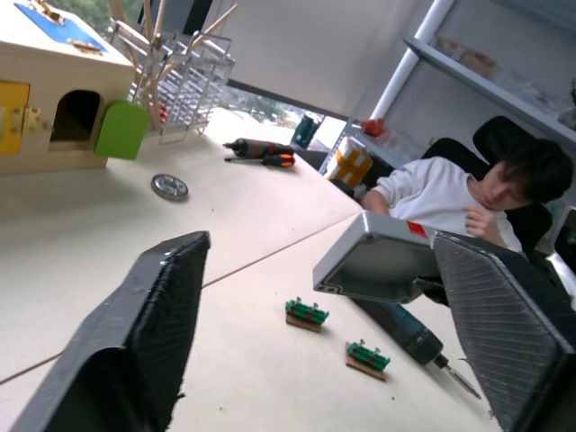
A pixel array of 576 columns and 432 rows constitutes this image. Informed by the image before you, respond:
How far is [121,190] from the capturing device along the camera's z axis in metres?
0.403

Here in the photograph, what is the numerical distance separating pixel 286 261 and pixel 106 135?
25.4cm

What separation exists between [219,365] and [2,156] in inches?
10.66

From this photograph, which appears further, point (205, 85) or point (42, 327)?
point (205, 85)

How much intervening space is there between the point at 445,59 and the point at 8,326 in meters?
1.531

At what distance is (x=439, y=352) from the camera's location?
405 mm

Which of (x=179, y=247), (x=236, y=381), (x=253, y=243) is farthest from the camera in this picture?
(x=253, y=243)

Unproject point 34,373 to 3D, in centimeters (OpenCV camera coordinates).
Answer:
(-16.1, 9.9, 22.0)

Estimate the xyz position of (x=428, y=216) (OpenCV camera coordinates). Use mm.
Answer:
(428, 4, 1088)

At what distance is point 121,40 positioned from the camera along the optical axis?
1.254 feet

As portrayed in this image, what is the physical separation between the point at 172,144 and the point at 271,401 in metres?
0.400

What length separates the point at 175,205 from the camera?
43.1 centimetres

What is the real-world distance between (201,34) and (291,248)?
0.318m

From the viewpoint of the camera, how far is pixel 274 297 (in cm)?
39.1

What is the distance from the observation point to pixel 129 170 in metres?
0.437

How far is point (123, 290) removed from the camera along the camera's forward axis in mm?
70

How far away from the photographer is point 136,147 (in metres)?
0.413

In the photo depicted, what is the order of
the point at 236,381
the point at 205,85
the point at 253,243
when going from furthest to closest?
the point at 205,85 > the point at 253,243 > the point at 236,381

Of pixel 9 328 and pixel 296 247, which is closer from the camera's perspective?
pixel 9 328

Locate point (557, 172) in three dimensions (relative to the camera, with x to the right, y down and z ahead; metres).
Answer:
(0.714, -0.114, 0.934)

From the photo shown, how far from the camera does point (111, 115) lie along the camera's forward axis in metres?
0.371

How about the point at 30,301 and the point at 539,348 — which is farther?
the point at 30,301
